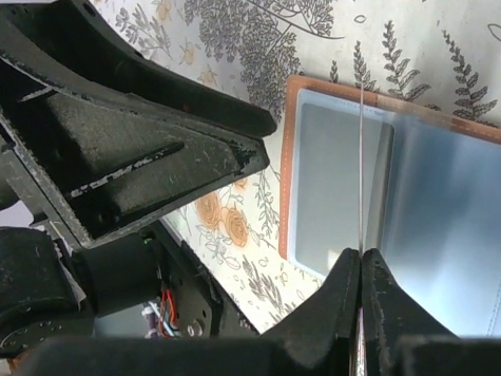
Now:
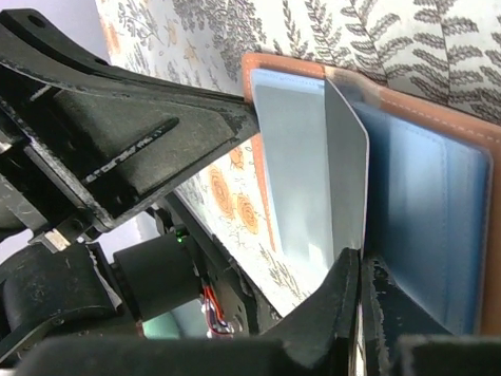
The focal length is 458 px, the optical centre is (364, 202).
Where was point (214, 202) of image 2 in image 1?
[195, 211]
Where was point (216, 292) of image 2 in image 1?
[176, 295]
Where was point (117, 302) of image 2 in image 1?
[81, 296]
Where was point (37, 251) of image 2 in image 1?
[5, 236]
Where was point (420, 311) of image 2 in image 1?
on the gripper
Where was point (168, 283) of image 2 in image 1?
[129, 283]
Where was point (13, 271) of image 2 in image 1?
out of view
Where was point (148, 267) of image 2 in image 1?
[112, 265]
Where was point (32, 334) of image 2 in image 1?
out of view
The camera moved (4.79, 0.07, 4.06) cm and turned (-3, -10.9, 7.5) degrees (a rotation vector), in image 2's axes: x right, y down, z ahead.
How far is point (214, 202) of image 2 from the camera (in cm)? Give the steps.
In image 1: (195, 211)
Lens distortion: small
Without the rotation = (195, 211) rotated by (3, 10.9, -7.5) degrees = (289, 203)
Shift in x = 289 - 214 = 75 px
Pixels from centre = 289 - 364 = -75 px
Depth = (focal length * move right - pixels from centre * move ahead) / shift = (458 * 4.79 - (-75) * 4.06) / 75 = (2193.82 - (-304.5)) / 75 = 2498.32 / 75 = 33.3 cm
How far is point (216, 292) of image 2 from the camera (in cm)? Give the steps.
In image 1: (176, 295)
Lens distortion: small
Without the rotation = (176, 295) rotated by (3, 10.9, -7.5) degrees = (284, 283)
Shift in x = 284 - 216 = 68 px
Pixels from centre = 284 - 364 = -80 px
Depth = (focal length * move right - pixels from centre * move ahead) / shift = (458 * 4.79 - (-80) * 4.06) / 68 = (2193.82 - (-324.8)) / 68 = 2518.62 / 68 = 37.0 cm
